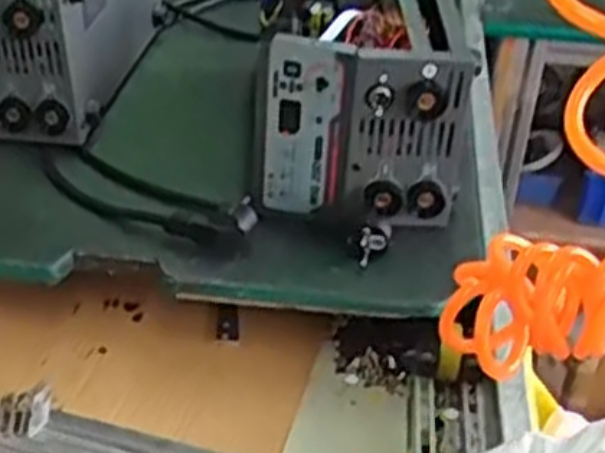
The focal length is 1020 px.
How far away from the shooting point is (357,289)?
2.606 feet

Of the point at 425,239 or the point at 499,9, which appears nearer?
the point at 425,239

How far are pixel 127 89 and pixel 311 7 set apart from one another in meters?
0.257

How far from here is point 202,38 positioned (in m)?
1.121

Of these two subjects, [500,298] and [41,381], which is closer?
[500,298]

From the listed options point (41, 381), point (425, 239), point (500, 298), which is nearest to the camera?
point (500, 298)

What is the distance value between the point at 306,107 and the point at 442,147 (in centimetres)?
11.4

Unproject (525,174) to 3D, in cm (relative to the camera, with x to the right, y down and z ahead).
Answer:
(32.8, -7.6, 151.2)

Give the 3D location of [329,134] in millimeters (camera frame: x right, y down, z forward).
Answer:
(21, -74, 815)

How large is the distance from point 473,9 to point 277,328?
569 millimetres

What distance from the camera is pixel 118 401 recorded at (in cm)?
81.3

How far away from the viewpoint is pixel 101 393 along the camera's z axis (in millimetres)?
813

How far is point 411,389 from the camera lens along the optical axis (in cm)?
80.0

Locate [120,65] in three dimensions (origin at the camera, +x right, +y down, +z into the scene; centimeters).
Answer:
(-18.2, -16.1, 101.3)

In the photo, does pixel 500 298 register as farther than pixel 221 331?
No

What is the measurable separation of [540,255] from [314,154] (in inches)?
11.63

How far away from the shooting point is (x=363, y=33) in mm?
844

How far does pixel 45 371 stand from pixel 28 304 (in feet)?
0.238

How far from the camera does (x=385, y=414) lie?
79.3 centimetres

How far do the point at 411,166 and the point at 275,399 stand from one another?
0.219m

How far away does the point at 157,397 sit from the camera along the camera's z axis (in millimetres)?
815

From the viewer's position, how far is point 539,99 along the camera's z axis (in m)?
1.346

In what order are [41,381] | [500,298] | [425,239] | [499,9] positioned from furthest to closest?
[499,9], [425,239], [41,381], [500,298]
